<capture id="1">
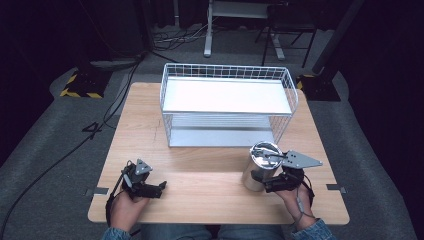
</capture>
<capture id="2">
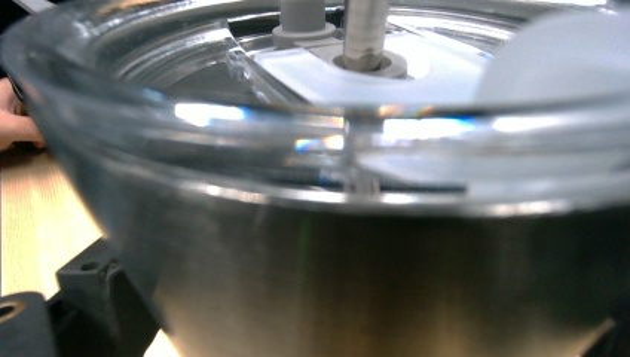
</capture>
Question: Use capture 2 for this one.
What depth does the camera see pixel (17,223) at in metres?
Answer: 0.276

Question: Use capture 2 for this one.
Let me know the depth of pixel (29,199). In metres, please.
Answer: 0.299

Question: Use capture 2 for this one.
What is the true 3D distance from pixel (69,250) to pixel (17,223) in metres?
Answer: 0.068

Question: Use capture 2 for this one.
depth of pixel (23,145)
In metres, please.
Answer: 0.369

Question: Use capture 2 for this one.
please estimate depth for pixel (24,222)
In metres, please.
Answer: 0.277

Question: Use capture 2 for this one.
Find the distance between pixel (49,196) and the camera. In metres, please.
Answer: 0.303

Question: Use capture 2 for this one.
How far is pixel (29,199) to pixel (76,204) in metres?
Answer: 0.047

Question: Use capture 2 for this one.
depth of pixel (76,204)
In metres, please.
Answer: 0.295

